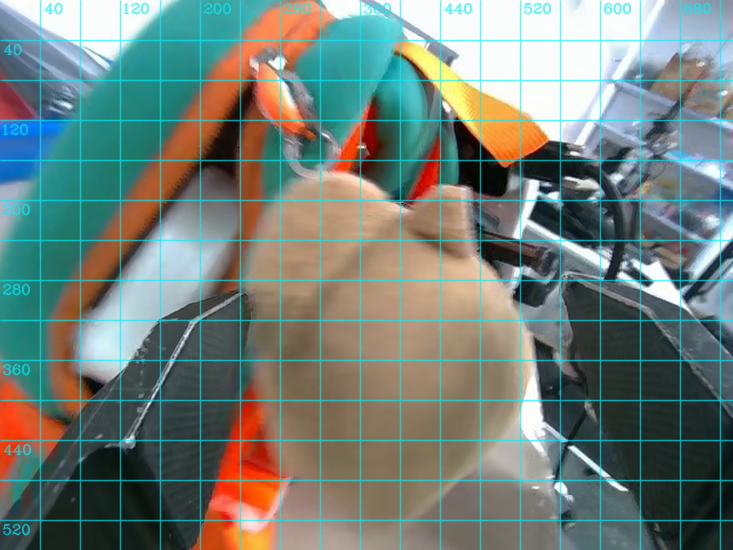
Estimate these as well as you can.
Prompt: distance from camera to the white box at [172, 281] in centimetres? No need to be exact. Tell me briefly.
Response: The distance between the lens and the white box at [172, 281] is 12 centimetres.

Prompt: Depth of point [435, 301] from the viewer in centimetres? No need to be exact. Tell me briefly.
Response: The distance between the lens and point [435, 301] is 10 centimetres.

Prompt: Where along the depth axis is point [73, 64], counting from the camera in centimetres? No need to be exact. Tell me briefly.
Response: Looking through the camera, point [73, 64] is about 47 centimetres away.

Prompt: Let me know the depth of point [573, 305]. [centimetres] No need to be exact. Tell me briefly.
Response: The camera sees point [573, 305] at a depth of 10 centimetres.

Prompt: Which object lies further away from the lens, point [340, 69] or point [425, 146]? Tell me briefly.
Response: When point [340, 69] and point [425, 146] are compared by camera distance, the farther is point [425, 146].

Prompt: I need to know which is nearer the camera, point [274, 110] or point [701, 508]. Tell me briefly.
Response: Comparing how far point [274, 110] and point [701, 508] are from the camera, the nearer is point [701, 508].

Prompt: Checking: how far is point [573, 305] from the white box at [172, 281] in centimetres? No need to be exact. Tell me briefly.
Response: As the crow flies, point [573, 305] to the white box at [172, 281] is 10 centimetres.

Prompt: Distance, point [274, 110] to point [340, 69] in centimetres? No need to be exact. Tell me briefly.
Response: Going straight from point [274, 110] to point [340, 69] covers 2 centimetres.

